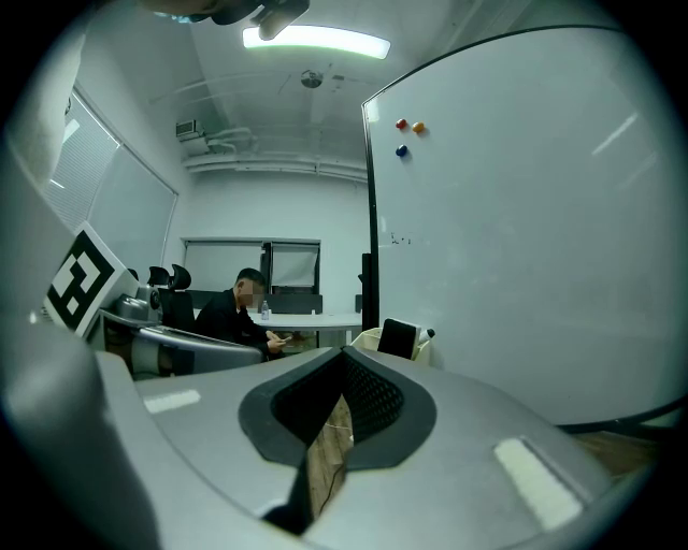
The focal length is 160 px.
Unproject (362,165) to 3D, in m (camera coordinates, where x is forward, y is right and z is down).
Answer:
(2.099, 0.263, -1.517)

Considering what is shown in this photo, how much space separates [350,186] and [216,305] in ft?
7.742

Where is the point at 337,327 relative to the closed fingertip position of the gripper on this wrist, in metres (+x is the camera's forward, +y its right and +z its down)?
(1.424, -0.066, 0.490)

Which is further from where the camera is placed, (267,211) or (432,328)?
(267,211)

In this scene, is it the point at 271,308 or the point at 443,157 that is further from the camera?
the point at 271,308

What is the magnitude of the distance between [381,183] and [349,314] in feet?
6.332

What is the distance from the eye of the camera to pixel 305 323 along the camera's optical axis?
1523 mm

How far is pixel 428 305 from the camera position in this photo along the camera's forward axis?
0.863 feet

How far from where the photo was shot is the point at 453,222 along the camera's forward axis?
0.786ft

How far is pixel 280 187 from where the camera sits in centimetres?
212.8

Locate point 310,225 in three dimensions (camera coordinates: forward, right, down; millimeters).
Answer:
(2202, -480, -647)

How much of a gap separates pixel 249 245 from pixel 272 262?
0.401 metres

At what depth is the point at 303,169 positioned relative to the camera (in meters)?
2.005

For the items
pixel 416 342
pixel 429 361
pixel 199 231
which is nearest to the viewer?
pixel 416 342

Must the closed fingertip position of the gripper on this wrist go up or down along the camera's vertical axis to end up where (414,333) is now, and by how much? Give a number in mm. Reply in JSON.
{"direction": "down", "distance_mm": 32}

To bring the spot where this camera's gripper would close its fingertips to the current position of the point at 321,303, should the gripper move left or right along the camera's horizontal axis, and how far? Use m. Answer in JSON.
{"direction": "left", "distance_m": 0.278}

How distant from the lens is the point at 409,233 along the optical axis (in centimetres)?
30.2

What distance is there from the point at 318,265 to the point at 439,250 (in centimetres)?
205.9

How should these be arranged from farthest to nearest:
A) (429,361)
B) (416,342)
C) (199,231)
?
(199,231)
(429,361)
(416,342)

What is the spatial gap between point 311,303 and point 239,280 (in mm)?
1085

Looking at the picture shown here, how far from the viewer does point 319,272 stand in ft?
7.191

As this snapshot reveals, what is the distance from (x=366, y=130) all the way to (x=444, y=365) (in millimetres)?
637

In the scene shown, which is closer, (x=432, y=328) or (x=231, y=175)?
(x=432, y=328)

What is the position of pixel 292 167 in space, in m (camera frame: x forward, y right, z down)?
(1.966, -0.710, -1.437)

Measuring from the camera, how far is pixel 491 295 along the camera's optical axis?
0.619ft

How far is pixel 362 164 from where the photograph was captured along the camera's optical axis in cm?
209.9

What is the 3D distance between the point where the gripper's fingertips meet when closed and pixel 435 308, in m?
0.218
